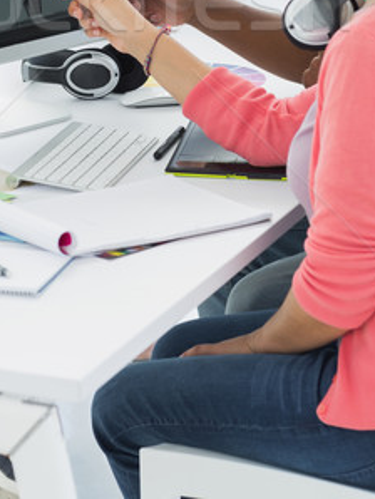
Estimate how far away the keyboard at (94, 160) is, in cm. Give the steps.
Endpoints: (13, 175), (157, 139)
True size ~ 22.5 cm
Size in pixels = sqrt((157 - 13)**2 + (175 - 139)**2) = 148 px
Focal length ~ 2320 px
Distance from the camera = focal length * true size / size in pixels = 2320 * 22.5 / 148 = 352.7 cm
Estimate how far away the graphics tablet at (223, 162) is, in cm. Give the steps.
Endpoints: (183, 131), (286, 179)
True size ~ 17.0 cm
Size in pixels = sqrt((286 - 183)**2 + (179 - 131)**2) = 114 px
Distance from the camera = focal length * true size / size in pixels = 2320 * 17.0 / 114 = 346.0 cm
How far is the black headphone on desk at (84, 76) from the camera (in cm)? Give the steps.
Endpoints: (23, 80), (143, 68)
True size ~ 19.9 cm
Size in pixels = sqrt((143 - 23)**2 + (80 - 68)**2) = 121 px
Distance from the camera = focal length * true size / size in pixels = 2320 * 19.9 / 121 = 381.6 cm
